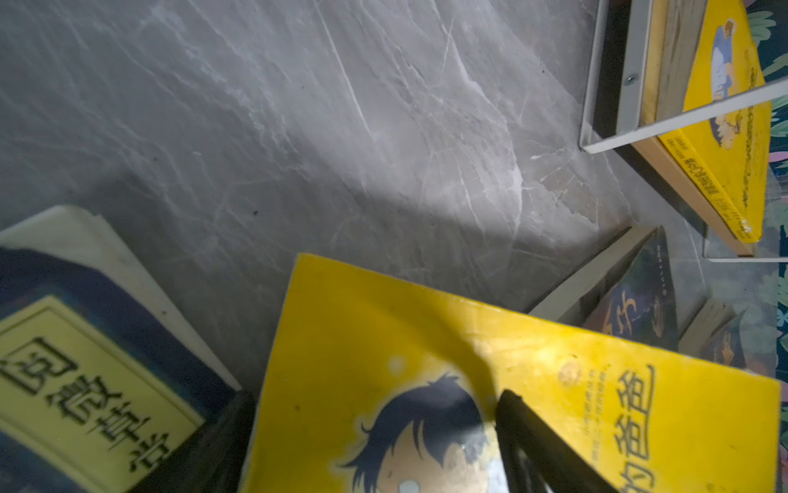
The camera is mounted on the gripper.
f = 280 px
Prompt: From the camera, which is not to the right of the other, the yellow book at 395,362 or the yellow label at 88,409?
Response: the yellow label

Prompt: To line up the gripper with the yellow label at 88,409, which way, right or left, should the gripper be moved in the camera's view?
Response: left

